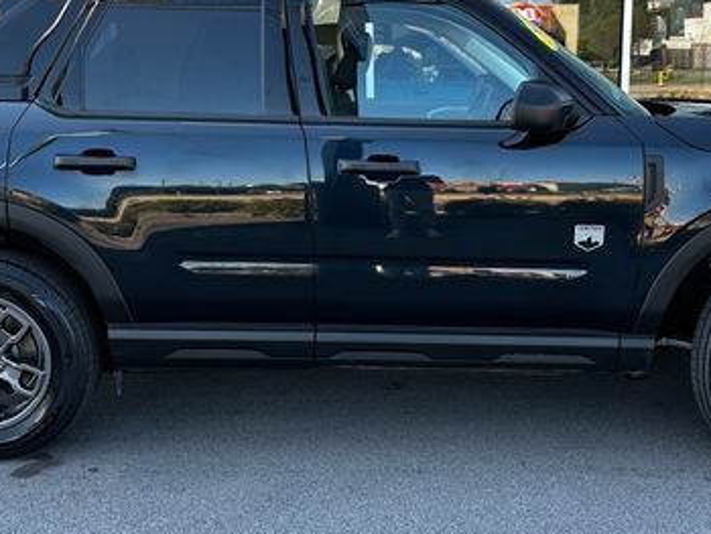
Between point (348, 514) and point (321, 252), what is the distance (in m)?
0.98

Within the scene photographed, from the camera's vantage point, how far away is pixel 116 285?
12.2 ft

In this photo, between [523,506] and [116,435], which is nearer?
[523,506]

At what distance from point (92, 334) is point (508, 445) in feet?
5.90

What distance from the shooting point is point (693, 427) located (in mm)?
4147

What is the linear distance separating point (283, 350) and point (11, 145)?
1.34 m

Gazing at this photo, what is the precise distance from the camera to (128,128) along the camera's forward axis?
3619 millimetres

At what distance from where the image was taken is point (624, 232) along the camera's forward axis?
3545 mm

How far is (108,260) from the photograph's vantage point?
369 cm

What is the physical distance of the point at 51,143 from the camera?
3629 mm

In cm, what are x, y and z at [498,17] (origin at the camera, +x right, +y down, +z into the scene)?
(57, -100, 365)

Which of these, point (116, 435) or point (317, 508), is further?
point (116, 435)

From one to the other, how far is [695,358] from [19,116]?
2.85 metres

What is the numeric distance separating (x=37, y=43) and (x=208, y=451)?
5.98 feet

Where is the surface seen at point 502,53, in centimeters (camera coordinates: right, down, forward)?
(59, -86, 366)

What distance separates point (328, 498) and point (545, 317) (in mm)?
1090

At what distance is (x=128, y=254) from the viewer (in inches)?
145

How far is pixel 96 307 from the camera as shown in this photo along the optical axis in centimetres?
387

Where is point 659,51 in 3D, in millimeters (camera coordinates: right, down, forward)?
(2825, -2003, 8445)

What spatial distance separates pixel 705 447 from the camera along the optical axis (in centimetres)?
393
